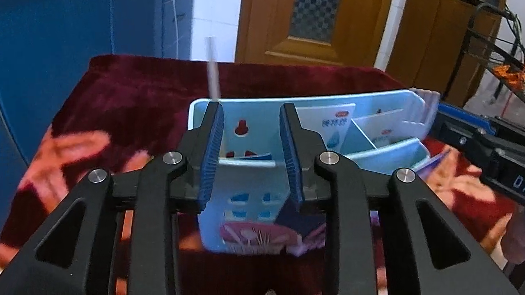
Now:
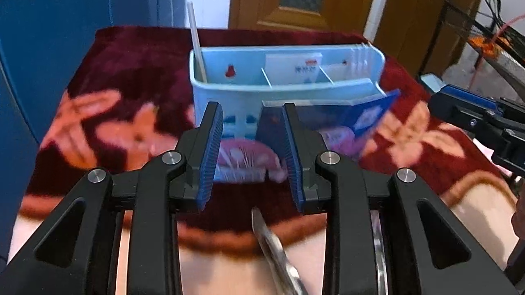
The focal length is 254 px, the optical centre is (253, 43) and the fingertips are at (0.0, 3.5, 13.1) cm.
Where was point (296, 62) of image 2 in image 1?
[325, 115]
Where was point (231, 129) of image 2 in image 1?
[243, 207]
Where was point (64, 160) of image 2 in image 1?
[42, 208]
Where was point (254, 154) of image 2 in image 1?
[271, 235]
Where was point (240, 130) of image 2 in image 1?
[254, 208]
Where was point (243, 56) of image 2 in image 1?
[258, 108]
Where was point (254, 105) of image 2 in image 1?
[272, 182]
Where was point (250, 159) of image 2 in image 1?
[265, 239]
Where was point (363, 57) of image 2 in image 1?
[400, 104]
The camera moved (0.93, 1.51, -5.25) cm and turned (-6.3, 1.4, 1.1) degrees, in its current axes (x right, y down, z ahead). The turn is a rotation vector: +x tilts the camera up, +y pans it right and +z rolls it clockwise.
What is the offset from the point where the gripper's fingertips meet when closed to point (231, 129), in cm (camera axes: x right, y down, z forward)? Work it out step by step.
Match in image 1: (243, 207)
Lens distortion: too large to triangulate
Estimated depth ≈ 18.8 cm
Right of the camera ≈ -1.7 cm
Down from the camera ≈ 6.6 cm
Offset = (right, down, depth) − fingertips = (-1.7, 6.6, 18.8) − (0.0, 3.5, 13.1) = (-1.7, 3.1, 5.7) cm
Would closing now pinch that exact spot? no
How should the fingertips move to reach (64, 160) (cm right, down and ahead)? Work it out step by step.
Match in image 1: (42, 208)
Lens distortion: too large to triangulate
Estimated depth ≈ 19.9 cm
Right of the camera ≈ -20.8 cm
Down from the camera ≈ 12.9 cm
Offset = (right, down, depth) − fingertips = (-20.8, 12.9, 19.9) − (0.0, 3.5, 13.1) = (-20.8, 9.4, 6.8) cm
Would closing now pinch that exact spot? no
